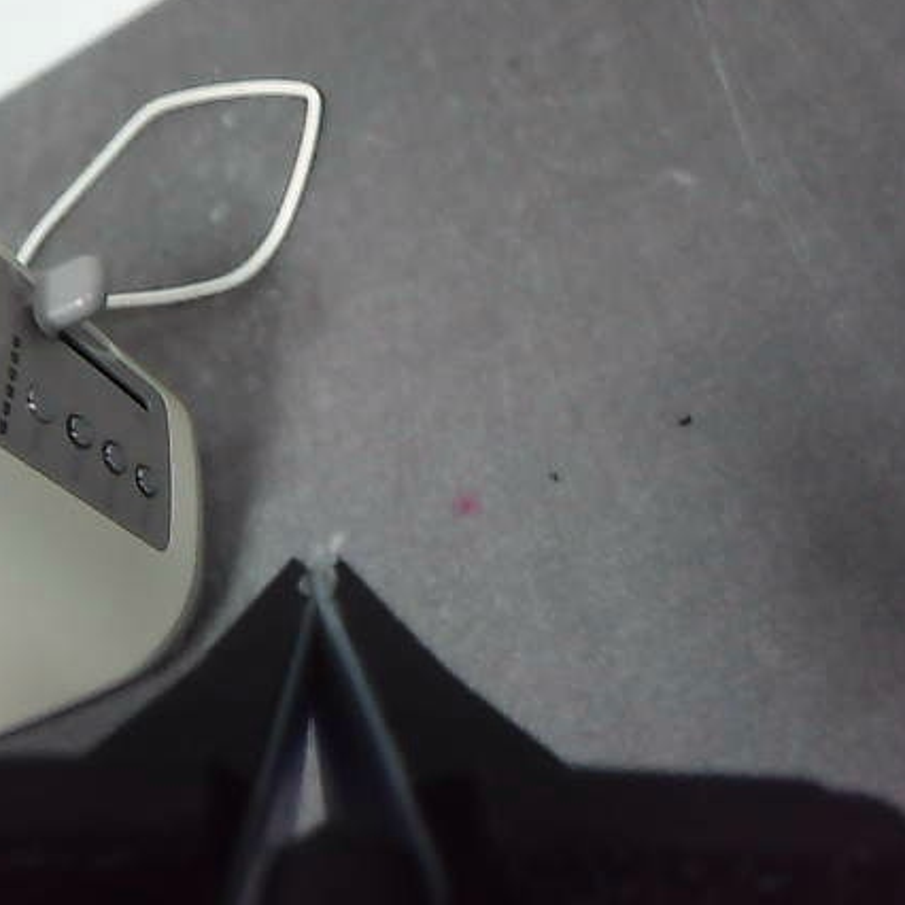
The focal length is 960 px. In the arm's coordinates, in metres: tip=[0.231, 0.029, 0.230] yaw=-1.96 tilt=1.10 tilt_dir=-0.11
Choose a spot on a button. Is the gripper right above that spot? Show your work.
Button: at (79, 432)
Spot straight below the gripper: (668, 880)
Error right in the picture ≈ -0.161 m
Error up in the picture ≈ 0.143 m
Picture right, in the arm's axes = (cos(yaw), sin(yaw)) = (cos(-1.96), sin(-1.96)) = (-0.379, -0.925)
Picture up, in the arm's axes = (-sin(yaw), cos(yaw)) = (0.925, -0.379)
Move = error right * picture right + error up * picture up = -0.161 * (-0.379, -0.925) + 0.143 * (0.925, -0.379) = (0.193, 0.095) m
New position = tip + move = (0.231, 0.029) + (0.193, 0.095) = (0.424, 0.124) m
Distance to move = sqrt(0.193^2 + 0.095^2) = 0.215 m
Lined up (within 0.02 m)? 0.215 >= 0.02, so no
